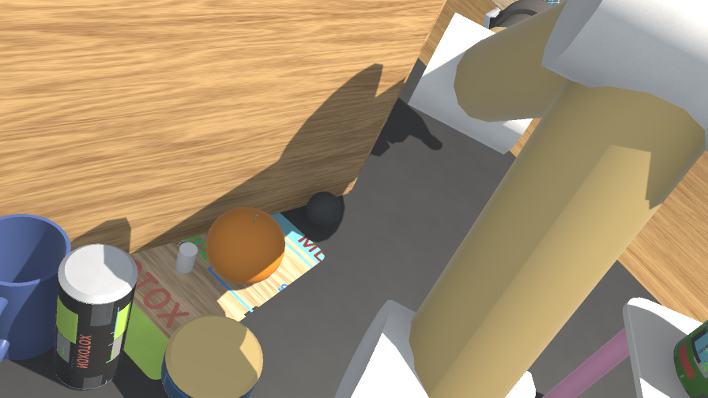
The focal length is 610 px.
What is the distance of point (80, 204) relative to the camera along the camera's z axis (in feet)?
1.704

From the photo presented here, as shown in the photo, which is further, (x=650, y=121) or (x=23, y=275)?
(x=23, y=275)

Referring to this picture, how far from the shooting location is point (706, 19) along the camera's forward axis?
0.748 ft

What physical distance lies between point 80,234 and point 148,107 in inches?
5.80

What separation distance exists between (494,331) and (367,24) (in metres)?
0.346

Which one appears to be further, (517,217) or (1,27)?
(1,27)

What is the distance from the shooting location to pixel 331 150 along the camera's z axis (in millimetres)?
691

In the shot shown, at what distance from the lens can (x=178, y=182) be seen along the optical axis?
0.574m

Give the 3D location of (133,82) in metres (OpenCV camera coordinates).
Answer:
(-0.165, -0.087, 0.457)

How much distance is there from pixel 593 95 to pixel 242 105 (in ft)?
1.142

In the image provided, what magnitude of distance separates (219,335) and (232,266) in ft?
0.235

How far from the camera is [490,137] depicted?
0.531 meters

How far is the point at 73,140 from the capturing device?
18.26 inches

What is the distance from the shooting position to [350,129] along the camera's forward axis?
0.681 meters

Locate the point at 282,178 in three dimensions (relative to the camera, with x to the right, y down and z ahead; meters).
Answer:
(-0.079, -0.022, 0.675)

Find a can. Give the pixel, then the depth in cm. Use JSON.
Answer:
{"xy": [92, 314], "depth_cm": 43.0}

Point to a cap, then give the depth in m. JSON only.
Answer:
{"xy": [186, 257], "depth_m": 0.603}

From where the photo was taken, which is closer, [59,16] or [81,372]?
[59,16]

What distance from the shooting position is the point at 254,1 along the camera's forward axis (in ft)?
1.536
